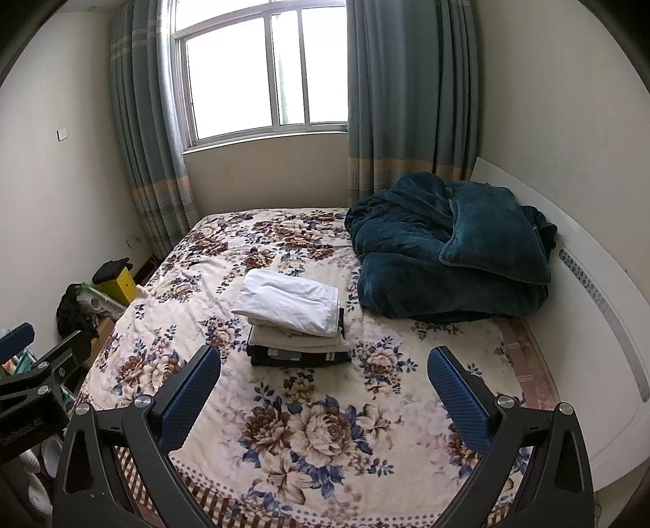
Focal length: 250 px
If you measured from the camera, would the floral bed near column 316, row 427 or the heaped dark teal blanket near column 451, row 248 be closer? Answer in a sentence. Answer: The nearer one is the floral bed.
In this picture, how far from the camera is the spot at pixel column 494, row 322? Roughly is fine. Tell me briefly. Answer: Roughly 31 in.
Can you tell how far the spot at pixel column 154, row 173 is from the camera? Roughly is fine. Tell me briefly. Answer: Around 56 in.
